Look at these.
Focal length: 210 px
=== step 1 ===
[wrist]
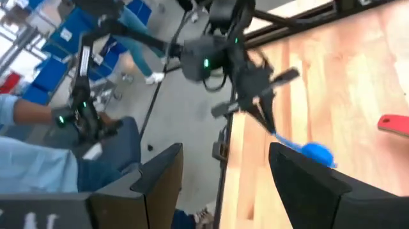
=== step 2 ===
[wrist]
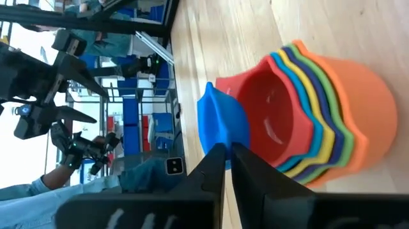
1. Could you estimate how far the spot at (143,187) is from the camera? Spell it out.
eighty-six centimetres
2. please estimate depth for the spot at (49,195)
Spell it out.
seventy-three centimetres
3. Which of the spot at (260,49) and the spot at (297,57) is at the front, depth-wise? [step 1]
the spot at (297,57)
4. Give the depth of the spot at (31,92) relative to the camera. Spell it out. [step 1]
two hundred forty-two centimetres
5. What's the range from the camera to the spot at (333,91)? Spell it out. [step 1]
fifty-four centimetres
